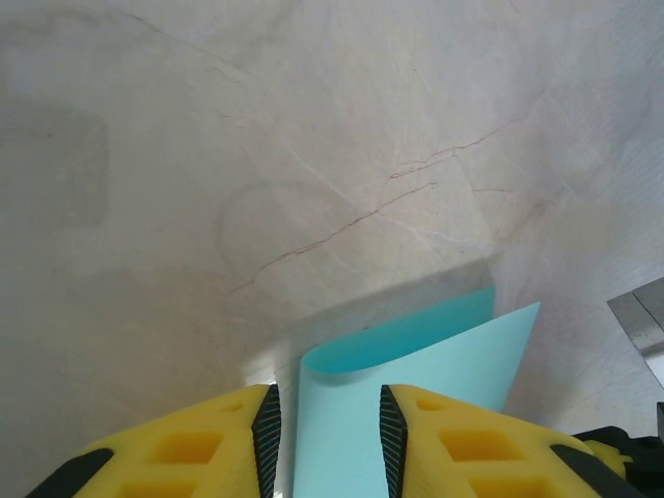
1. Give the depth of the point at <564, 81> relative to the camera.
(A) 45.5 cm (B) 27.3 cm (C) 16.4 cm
(C)
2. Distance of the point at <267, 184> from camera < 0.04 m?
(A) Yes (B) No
(B)
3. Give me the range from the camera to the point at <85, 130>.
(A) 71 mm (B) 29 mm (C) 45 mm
(A)
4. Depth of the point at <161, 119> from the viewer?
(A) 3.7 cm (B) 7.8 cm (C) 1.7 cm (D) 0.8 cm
(B)
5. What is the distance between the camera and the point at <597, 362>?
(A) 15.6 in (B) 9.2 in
(B)
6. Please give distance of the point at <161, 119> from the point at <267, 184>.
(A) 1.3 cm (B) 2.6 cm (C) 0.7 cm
(B)
